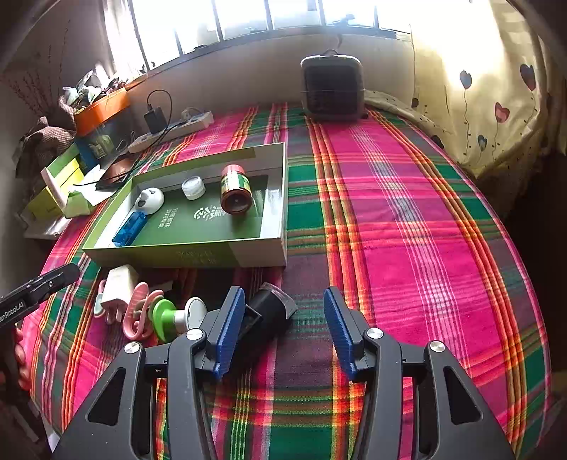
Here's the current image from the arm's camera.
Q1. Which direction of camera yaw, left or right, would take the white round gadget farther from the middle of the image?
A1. Right.

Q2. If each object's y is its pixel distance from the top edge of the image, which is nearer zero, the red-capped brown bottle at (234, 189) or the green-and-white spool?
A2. The red-capped brown bottle.

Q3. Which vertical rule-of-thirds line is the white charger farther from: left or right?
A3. Right.

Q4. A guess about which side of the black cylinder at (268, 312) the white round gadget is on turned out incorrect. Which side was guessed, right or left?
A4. Right.

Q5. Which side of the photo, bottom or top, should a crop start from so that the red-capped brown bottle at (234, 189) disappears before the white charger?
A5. Top.

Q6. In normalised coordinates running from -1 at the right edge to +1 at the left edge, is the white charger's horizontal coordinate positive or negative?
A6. Positive.

